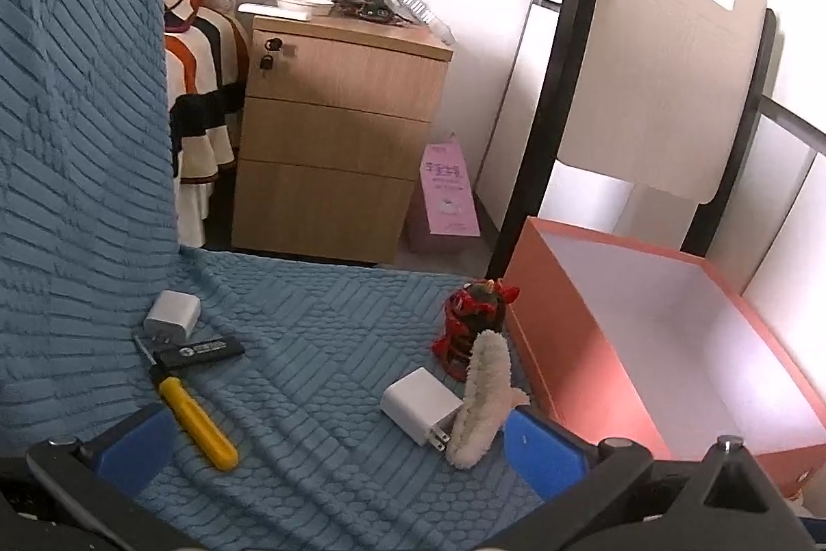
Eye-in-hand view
- What depth does the camera see the pink box located at (672, 339) at? A rough figure will do. Reply in plain English.
- Somewhere near 61cm.
- What depth does the camera see the blue-covered chair seat located at (316, 339) at? A rough figure will do. Reply in plain English.
- Somewhere near 50cm.
- What depth does the camera see the fluffy white hair clip located at (483, 399) at? A rough figure will do. Reply in plain English.
- Somewhere near 41cm.
- What depth does the camera see the silver charger located at (172, 316) at? A rough figure will do. Reply in plain English.
- Somewhere near 45cm.
- What depth does the camera see the white charger located at (422, 403) at? A rough figure will do. Reply in plain English.
- Somewhere near 42cm.
- What depth does the camera see the wooden drawer cabinet located at (335, 127) at? A rough figure will do. Reply in plain English.
- Somewhere near 107cm.
- the white charger located at (422, 403) broader than 2cm
True or false?
- True
- Depth reading at the black USB stick located at (201, 351)? A rough figure will do. Reply in plain English.
- It's roughly 44cm from the lens.
